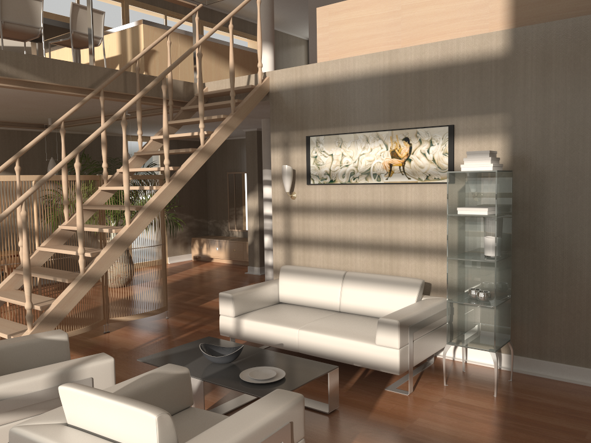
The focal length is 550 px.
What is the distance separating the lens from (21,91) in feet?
17.7

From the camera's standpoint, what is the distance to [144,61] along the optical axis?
275 inches

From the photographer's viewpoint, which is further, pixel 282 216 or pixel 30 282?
pixel 282 216

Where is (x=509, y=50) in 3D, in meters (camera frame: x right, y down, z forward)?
(1.67, -1.33, 4.25)

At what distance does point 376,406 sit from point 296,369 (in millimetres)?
626

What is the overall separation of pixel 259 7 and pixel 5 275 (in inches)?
182

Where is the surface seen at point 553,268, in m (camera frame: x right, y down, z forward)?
(1.97, 0.36, 4.17)

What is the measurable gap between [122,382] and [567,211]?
332 centimetres

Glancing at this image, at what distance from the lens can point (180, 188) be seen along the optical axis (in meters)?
4.84

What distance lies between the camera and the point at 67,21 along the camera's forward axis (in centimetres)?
869

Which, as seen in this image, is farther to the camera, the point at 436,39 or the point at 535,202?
the point at 436,39

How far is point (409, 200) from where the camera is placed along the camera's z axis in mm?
4865

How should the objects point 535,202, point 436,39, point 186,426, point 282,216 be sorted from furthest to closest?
point 282,216
point 436,39
point 535,202
point 186,426

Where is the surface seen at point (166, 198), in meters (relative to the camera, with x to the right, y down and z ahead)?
(-1.11, -0.20, 4.72)

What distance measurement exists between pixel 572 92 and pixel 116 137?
7.55 meters

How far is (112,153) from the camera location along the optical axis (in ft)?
31.0

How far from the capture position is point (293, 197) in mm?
5636

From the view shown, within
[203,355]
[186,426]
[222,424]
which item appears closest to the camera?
[222,424]

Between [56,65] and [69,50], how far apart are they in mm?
3375

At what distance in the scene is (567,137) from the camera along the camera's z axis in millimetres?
4048

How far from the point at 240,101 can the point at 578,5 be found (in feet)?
10.0

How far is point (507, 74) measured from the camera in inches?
168

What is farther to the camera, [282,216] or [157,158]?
[157,158]
